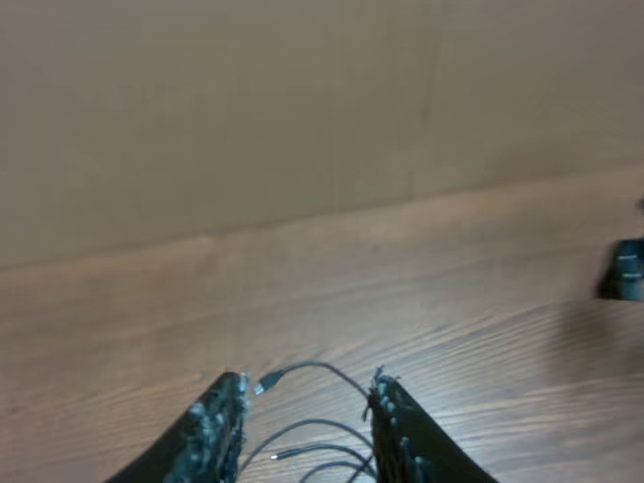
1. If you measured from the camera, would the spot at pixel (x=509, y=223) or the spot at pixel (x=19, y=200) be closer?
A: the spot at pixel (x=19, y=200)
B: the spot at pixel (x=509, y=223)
A
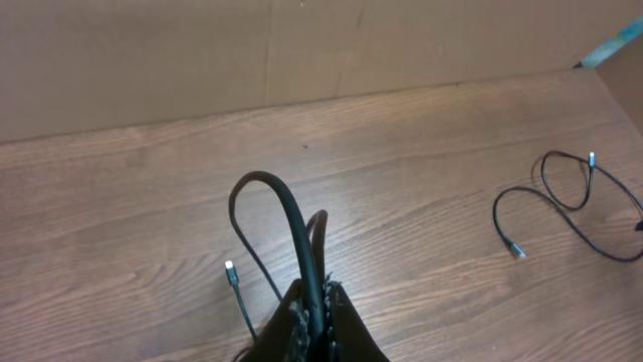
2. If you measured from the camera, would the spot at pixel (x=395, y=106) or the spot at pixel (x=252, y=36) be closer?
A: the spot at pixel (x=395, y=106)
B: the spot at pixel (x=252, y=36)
B
